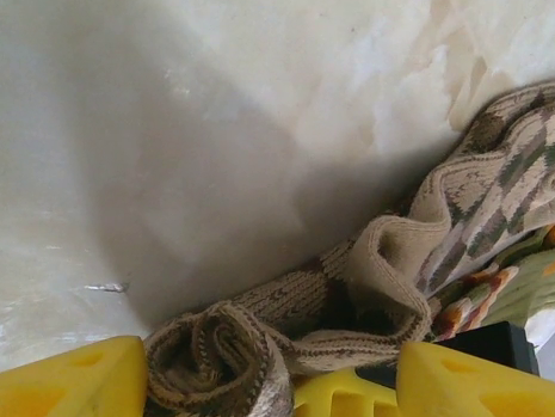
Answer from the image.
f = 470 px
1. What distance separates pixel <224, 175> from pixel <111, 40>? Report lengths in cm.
3.9 centimetres
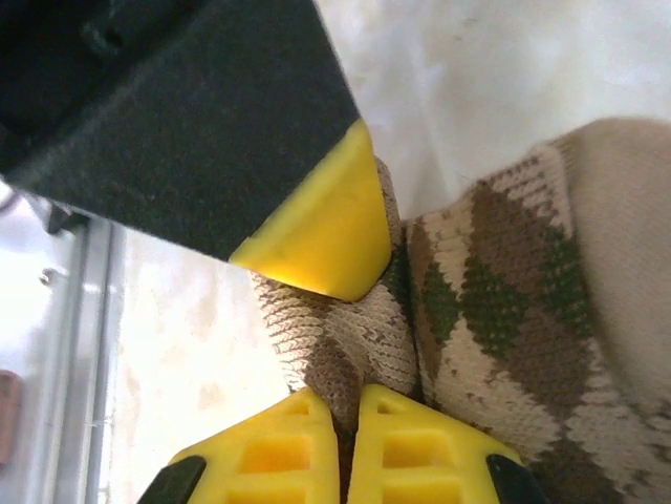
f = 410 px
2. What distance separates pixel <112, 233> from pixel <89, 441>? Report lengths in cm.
11.2 centimetres
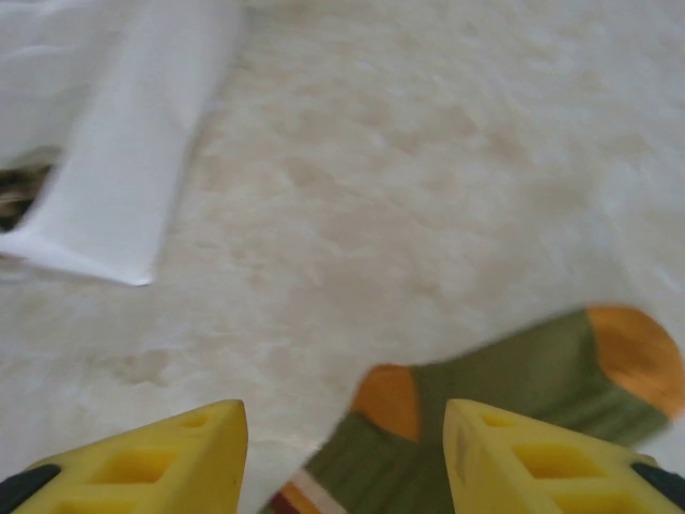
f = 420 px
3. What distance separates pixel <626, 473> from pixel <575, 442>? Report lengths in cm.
1.0 centimetres
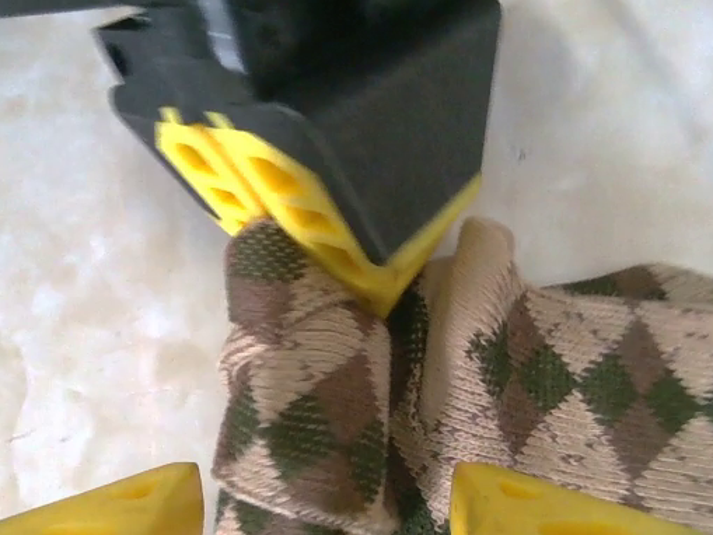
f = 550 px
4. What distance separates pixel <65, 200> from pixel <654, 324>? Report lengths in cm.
17.0 centimetres
